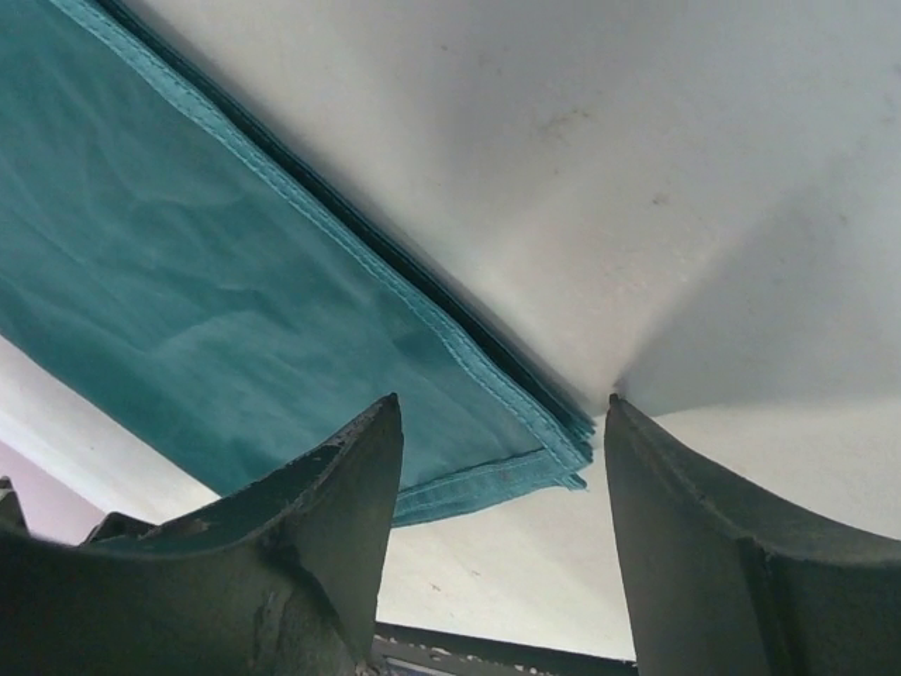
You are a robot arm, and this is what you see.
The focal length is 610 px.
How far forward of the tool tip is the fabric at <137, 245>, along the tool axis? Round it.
7 centimeters or so.
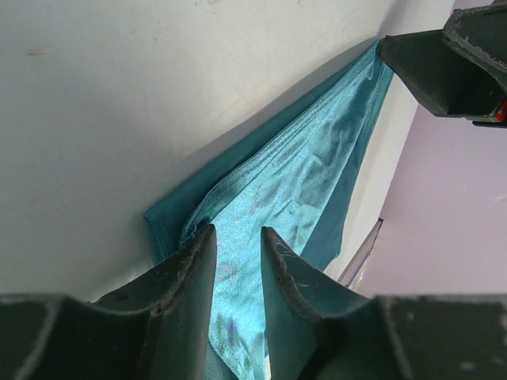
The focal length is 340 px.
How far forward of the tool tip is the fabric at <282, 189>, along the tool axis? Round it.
4 centimeters or so.
